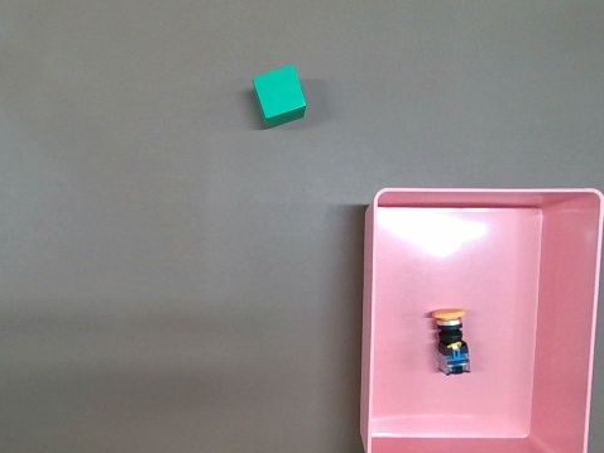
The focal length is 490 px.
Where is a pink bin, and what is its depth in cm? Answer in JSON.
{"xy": [511, 255], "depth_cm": 60.9}
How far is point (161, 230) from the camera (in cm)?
61.8
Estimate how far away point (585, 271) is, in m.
0.534
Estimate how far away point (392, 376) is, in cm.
62.9
